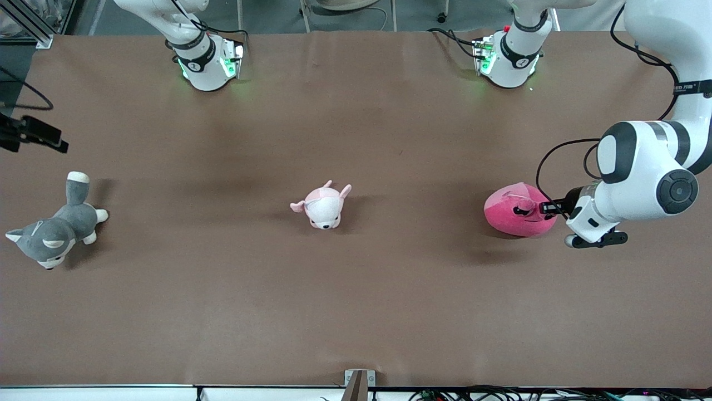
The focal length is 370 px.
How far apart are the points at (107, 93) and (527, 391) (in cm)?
163.6
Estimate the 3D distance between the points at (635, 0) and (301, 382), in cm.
106.3
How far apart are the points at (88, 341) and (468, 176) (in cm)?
119.6
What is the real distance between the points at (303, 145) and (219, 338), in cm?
63.0
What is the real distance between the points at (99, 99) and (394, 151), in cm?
104.9
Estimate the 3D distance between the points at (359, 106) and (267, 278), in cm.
63.7
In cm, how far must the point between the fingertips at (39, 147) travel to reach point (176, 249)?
49.0
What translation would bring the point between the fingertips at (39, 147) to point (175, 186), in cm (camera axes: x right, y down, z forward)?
0.8, 5.4, 49.3
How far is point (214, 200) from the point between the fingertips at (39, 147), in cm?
50.5
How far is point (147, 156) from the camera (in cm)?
120.5
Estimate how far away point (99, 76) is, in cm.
132.7
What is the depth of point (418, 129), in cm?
122.4
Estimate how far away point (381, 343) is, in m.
0.99
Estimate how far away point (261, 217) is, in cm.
112.7
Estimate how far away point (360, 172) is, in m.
1.17
